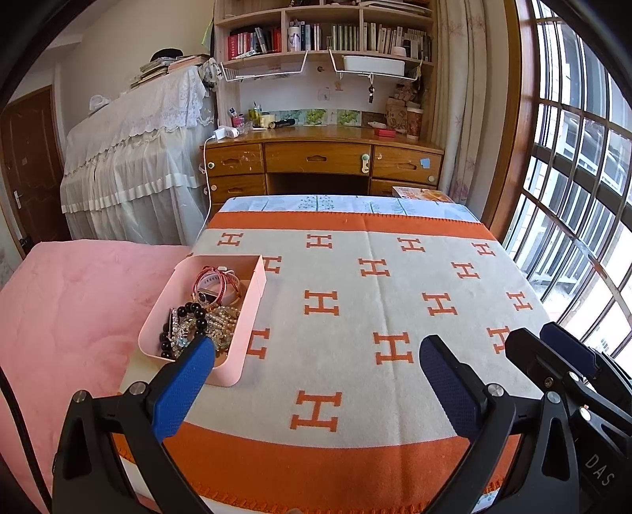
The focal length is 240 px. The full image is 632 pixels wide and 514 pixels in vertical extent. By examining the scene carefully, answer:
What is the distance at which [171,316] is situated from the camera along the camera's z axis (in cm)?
28.7

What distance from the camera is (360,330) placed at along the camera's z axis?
294 mm

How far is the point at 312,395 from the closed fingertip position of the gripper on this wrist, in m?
0.140

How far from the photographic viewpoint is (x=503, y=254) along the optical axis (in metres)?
0.410

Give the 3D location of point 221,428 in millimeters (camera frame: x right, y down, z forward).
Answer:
(-96, 163, 197)

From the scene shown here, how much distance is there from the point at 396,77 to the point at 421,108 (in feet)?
0.985

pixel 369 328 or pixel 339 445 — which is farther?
pixel 369 328

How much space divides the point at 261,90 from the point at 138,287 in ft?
4.569

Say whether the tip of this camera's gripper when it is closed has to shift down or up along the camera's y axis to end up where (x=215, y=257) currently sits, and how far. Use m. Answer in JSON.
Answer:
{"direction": "up", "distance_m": 0.052}

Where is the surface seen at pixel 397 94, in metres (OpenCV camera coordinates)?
(0.495, -1.047, 1.126)

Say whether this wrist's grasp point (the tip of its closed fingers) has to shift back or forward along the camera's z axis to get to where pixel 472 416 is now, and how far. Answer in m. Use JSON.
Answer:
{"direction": "back", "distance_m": 0.074}

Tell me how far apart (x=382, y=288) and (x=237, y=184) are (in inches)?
40.78

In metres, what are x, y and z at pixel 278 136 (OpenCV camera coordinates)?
(-0.170, -0.621, 1.019)

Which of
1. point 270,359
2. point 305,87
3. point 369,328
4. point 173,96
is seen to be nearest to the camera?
point 270,359

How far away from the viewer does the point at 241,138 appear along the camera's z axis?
1048 millimetres

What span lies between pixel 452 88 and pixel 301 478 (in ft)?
4.131

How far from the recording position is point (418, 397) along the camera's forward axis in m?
0.219

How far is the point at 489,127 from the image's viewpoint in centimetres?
69.2

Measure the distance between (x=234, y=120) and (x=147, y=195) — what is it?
0.681 meters

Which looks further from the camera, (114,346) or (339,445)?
(114,346)

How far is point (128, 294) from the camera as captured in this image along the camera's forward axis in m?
0.514

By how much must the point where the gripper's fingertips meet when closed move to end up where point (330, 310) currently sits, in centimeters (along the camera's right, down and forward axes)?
(2.1, 2.1, 19.0)

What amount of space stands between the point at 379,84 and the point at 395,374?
156.8 cm

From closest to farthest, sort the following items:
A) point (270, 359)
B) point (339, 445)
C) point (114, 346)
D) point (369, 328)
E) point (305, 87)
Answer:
point (339, 445)
point (270, 359)
point (369, 328)
point (114, 346)
point (305, 87)

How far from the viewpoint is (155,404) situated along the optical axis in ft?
0.185

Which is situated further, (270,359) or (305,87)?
(305,87)

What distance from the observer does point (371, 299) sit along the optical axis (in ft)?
1.092
